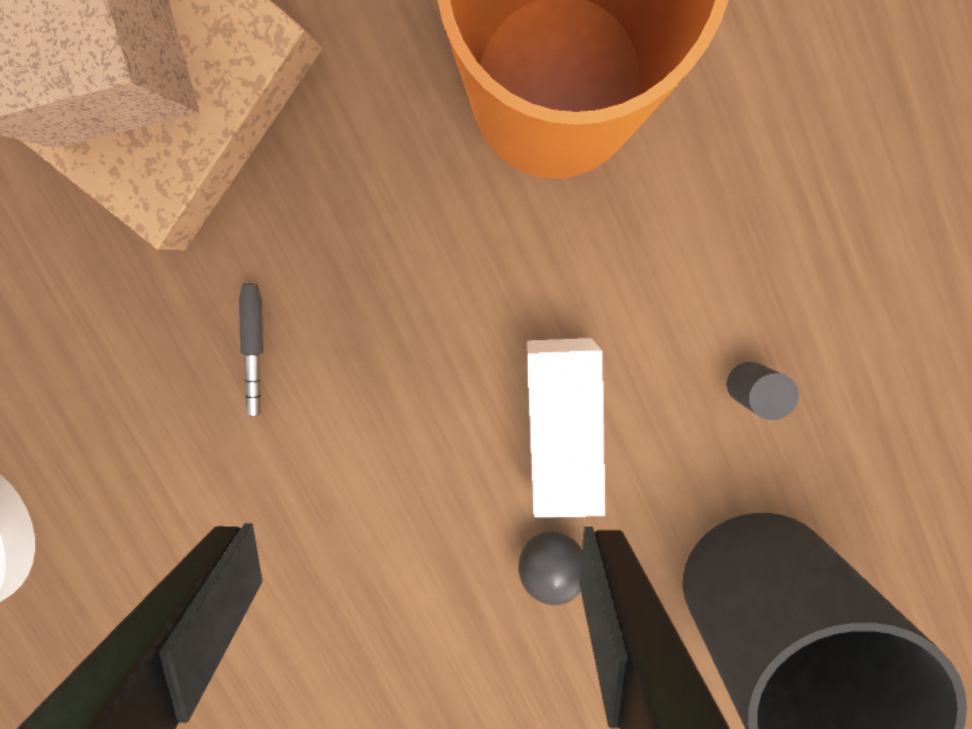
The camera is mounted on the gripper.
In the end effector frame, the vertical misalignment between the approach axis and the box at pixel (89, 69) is 10.5 cm up.
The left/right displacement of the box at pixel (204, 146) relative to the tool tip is 10.1 cm left.
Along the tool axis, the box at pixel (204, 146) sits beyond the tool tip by 14.5 cm.
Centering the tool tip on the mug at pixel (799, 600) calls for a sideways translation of 12.6 cm right.
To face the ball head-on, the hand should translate 4.2 cm right and 8.9 cm down.
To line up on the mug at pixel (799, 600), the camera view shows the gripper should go down.
